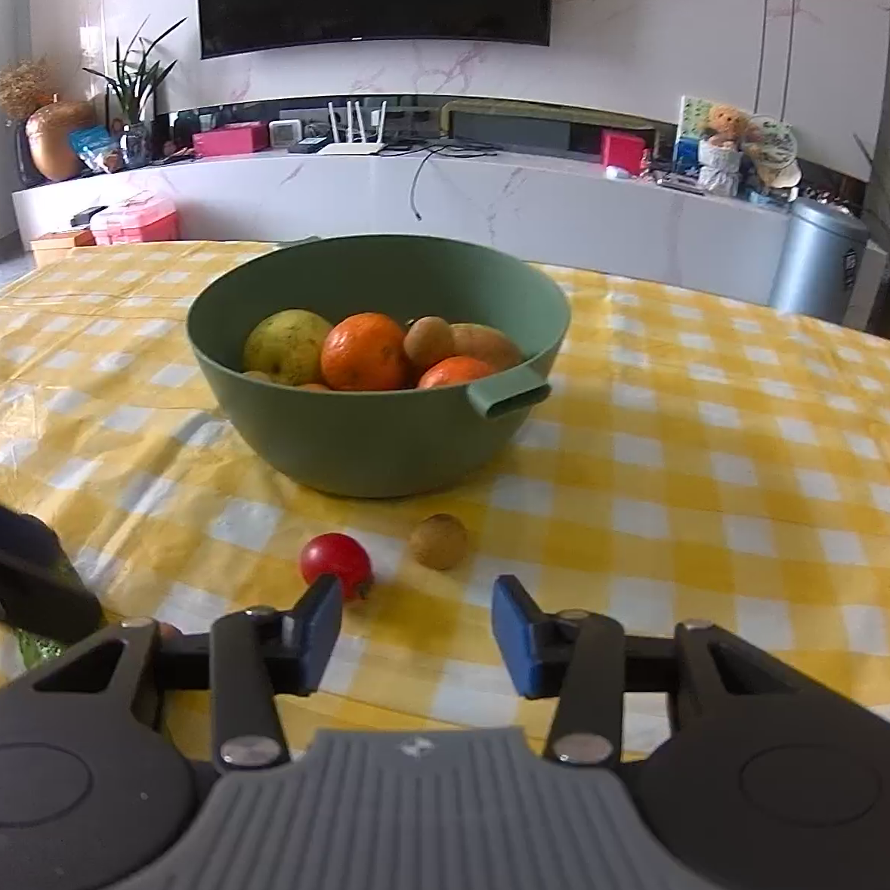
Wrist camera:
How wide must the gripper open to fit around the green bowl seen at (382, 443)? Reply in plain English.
Looks like 15.0 cm.
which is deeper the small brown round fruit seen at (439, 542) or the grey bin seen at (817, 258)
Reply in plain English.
I'd go with the grey bin.
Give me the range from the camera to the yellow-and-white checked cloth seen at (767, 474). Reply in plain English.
Somewhere near 29.4 cm.
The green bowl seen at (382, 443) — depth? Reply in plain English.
It's about 22.9 cm away.
